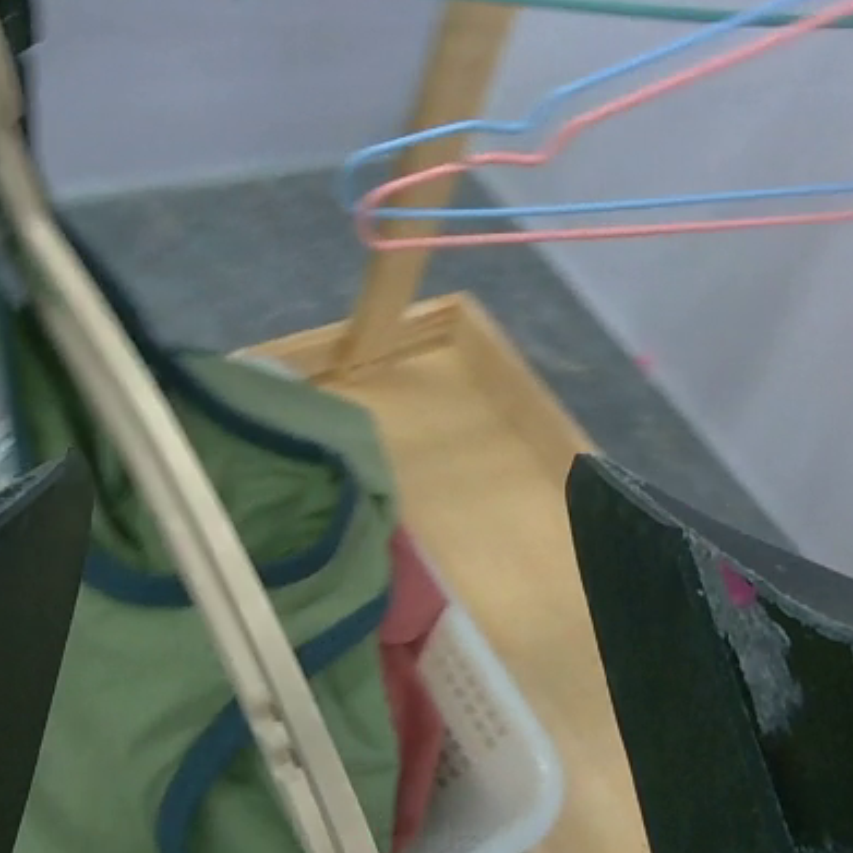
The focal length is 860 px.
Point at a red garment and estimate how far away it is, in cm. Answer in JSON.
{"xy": [419, 603], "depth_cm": 47.9}
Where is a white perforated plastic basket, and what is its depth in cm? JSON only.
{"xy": [498, 799], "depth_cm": 46.8}
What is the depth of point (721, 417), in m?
0.787
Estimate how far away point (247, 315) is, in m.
0.779
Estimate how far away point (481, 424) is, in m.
0.738
